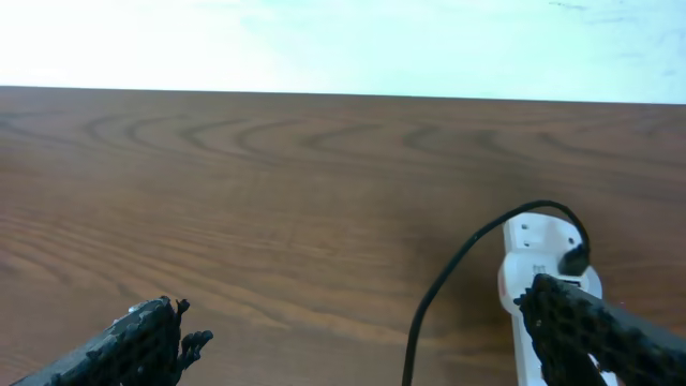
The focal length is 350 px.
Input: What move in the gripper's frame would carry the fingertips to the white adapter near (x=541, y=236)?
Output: 19.0 cm right, 10.4 cm down, 21.1 cm forward
